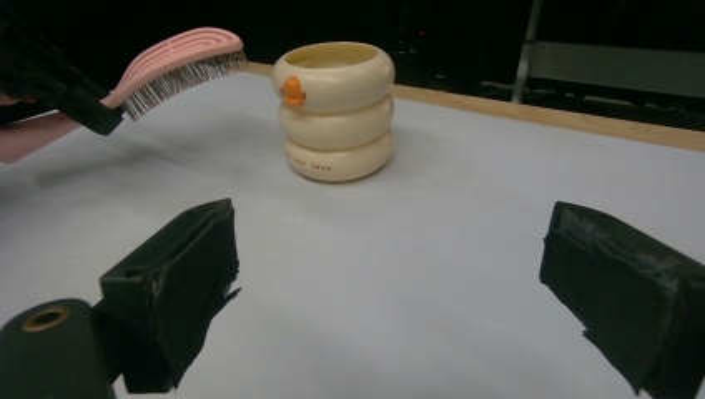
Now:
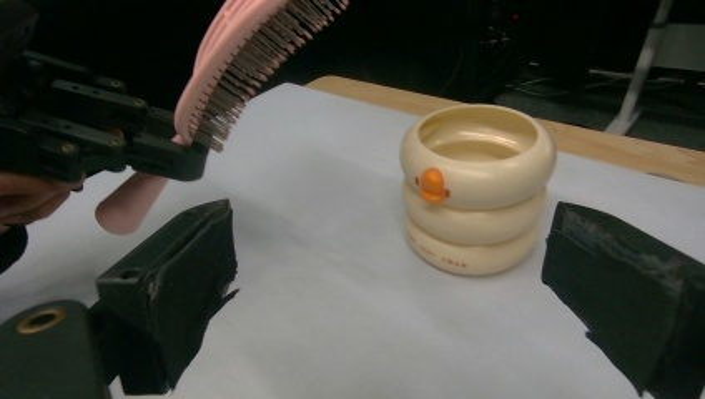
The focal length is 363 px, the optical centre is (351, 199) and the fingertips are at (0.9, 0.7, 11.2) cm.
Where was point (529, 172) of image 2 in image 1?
[373, 78]
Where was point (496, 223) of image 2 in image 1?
[352, 127]
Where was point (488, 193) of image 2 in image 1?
[338, 94]
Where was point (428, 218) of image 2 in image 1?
[296, 127]
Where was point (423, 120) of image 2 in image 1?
[292, 51]
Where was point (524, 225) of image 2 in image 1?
[377, 129]
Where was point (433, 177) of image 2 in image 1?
[292, 83]
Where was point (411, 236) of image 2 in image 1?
[288, 154]
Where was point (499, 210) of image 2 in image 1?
[352, 113]
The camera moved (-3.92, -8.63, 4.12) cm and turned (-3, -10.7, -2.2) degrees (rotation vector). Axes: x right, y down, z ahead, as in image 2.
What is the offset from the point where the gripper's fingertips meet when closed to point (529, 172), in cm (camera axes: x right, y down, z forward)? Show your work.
In image 1: (373, 78)
Lens distortion: small
With the camera's turn undone = (373, 78) rotated by (3, 10.7, 2.2) degrees = (449, 55)
Parallax in y = 55 - 172 = -117 px
Pixels from centre = 55 - 199 = -144 px
Depth = (focal length * move down - pixels from centre * move ahead) / parallax = (363 * (-8.63) - (-144) * 4.12) / (-117) = (-3132.69 - (-593.28)) / (-117) = -2539.41 / (-117) = 21.7 cm
Right of the camera = (x - centre x) * depth / focal length = (529 - 351) * 21.7 / 363 = 10.6 cm
Down from the camera = (y - centre y) * depth / focal length = (172 - 199) * 21.7 / 363 = -1.6 cm
From the fingertips = (right, down, depth) - fingertips = (10.6, -1.6, 21.7) - (0.9, 0.7, 11.2) = (9.7, -2.3, 10.5) cm
Between the fingers? no
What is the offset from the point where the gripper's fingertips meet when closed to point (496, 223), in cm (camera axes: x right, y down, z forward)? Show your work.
In image 1: (352, 127)
Lens distortion: small
With the camera's turn undone = (352, 127) rotated by (3, 10.7, 2.2) degrees = (424, 107)
Parallax in y = 107 - 223 = -116 px
Pixels from centre = 107 - 199 = -92 px
Depth = (focal length * move down - pixels from centre * move ahead) / parallax = (363 * (-8.63) - (-92) * 4.12) / (-116) = (-3132.69 - (-379.04)) / (-116) = -2753.65 / (-116) = 23.7 cm
Right of the camera = (x - centre x) * depth / focal length = (496 - 351) * 23.7 / 363 = 9.5 cm
Down from the camera = (y - centre y) * depth / focal length = (223 - 199) * 23.7 / 363 = 1.6 cm
From the fingertips = (right, down, depth) - fingertips = (9.5, 1.6, 23.7) - (0.9, 0.7, 11.2) = (8.6, 0.9, 12.5) cm
Between the fingers? no
